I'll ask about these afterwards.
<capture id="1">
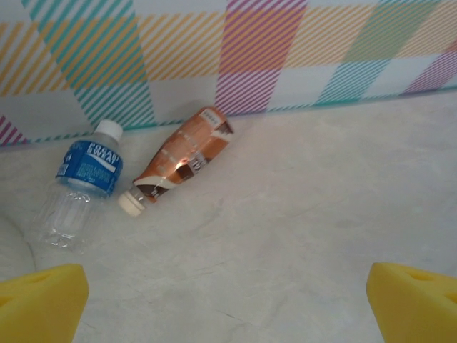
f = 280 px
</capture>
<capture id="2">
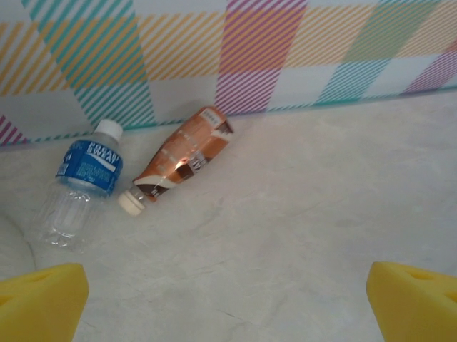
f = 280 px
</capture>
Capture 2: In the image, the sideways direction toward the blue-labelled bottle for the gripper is left.
